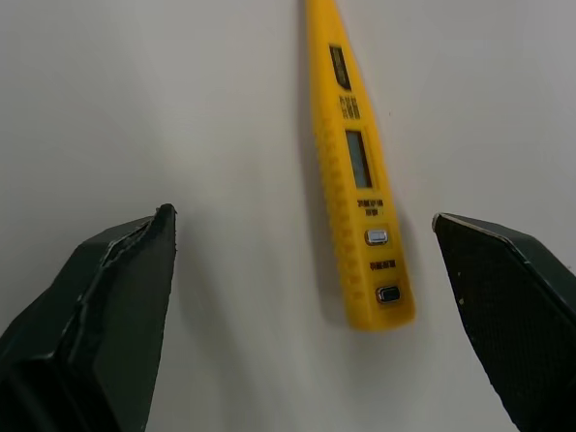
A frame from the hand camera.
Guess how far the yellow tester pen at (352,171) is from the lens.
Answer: 102 mm
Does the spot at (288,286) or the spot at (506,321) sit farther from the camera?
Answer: the spot at (288,286)
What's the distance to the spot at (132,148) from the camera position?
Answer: 102 mm
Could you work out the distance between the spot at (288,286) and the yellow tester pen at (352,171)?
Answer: 35 mm
